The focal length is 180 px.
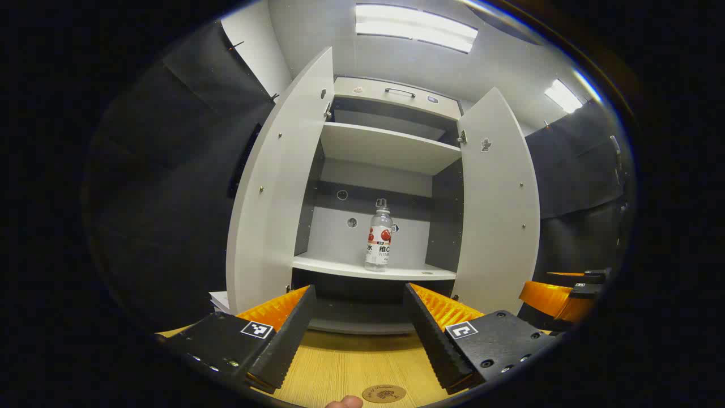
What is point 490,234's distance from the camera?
0.34 meters

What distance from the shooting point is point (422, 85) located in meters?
1.54

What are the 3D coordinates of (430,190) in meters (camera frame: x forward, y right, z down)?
(0.736, 0.298, -0.079)

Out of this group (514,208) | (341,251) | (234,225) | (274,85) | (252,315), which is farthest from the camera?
(274,85)

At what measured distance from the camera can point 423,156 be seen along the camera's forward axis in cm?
59.4

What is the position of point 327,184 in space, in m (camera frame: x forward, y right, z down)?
(0.702, -0.136, -0.100)

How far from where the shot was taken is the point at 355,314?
50.9 cm

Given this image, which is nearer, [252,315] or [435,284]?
[252,315]

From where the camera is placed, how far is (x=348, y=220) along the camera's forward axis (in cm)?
68.7

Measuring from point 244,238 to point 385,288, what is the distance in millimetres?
620

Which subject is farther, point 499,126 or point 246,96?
point 246,96

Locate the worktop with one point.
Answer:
(351, 362)

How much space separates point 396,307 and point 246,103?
1.39 meters

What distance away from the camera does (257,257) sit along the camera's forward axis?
0.21m

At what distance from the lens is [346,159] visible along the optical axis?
0.71 meters

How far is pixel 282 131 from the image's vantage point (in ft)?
0.79

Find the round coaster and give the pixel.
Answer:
(384, 393)

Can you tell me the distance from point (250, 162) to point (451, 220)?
57.5 centimetres

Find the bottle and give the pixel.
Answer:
(379, 237)

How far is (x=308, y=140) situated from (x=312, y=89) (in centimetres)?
14.0
